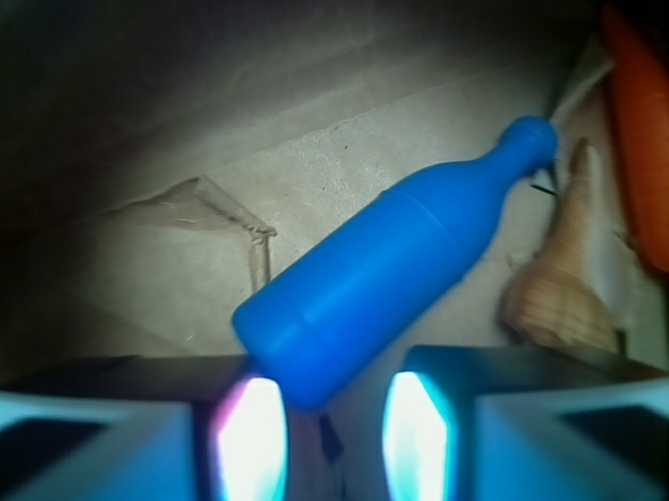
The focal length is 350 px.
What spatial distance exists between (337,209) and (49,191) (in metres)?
0.100

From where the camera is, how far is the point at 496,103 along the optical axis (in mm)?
125

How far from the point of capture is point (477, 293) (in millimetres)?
117

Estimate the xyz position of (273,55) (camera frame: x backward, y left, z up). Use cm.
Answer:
(-11.6, 2.0, 6.6)

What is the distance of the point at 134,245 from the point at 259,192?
0.048 metres

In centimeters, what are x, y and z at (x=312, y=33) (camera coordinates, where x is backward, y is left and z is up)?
(-11.6, 0.7, 7.3)

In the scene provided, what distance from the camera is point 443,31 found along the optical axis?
123 mm

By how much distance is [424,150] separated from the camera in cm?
12.3

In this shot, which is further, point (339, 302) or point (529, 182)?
point (529, 182)

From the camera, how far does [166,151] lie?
4.71 inches

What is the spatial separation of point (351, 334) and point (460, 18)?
0.116m

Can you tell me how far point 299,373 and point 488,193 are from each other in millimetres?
72

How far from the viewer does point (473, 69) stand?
12.6 centimetres

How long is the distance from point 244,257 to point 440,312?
0.067m

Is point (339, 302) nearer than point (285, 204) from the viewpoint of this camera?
Yes

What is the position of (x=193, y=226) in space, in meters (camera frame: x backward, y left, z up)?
(-0.120, 0.049, 0.008)

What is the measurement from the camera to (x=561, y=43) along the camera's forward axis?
0.410ft

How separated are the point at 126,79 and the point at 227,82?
32 millimetres

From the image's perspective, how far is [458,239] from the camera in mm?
95

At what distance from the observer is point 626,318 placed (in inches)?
4.56
